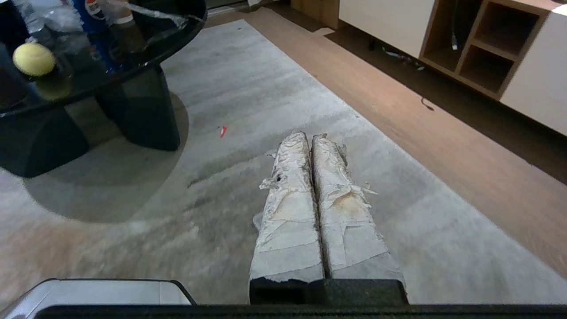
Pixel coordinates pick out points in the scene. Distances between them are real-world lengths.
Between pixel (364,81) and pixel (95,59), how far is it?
106.8 centimetres
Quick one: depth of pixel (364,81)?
133.6 centimetres
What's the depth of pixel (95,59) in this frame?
67.6 centimetres
